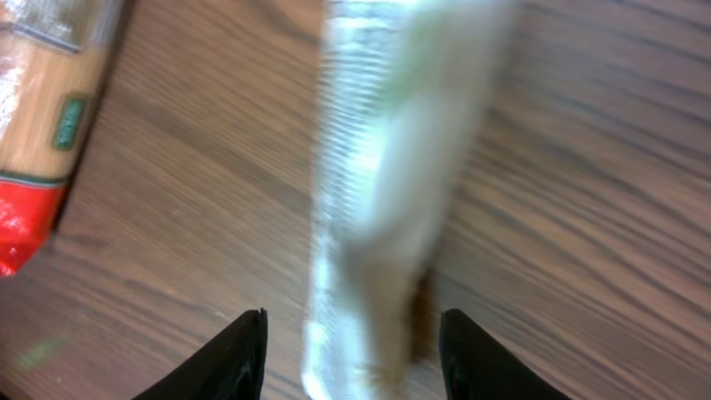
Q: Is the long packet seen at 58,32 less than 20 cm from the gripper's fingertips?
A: yes
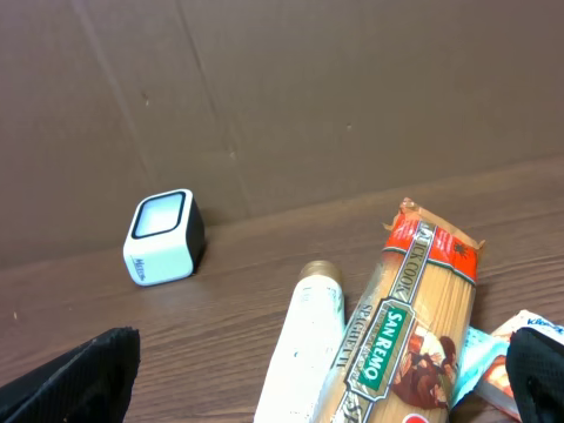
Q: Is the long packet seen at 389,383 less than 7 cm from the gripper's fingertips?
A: no
